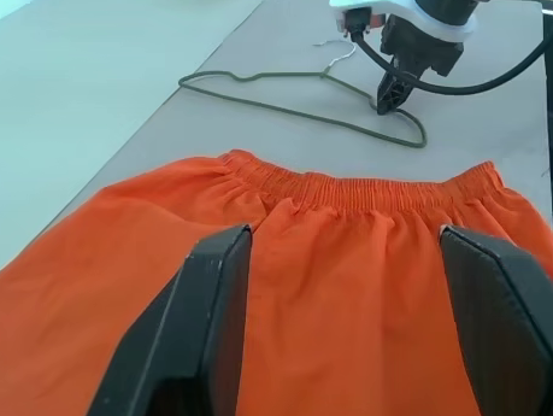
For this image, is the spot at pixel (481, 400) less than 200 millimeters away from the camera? yes
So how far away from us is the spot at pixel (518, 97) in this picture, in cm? approx. 48.7 centimeters
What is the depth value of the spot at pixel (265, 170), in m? approx. 0.431 meters
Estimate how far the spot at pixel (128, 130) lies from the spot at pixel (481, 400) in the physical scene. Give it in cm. approx. 50.1 centimeters
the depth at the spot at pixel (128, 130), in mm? approx. 526 millimeters
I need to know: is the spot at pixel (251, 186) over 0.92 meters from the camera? no
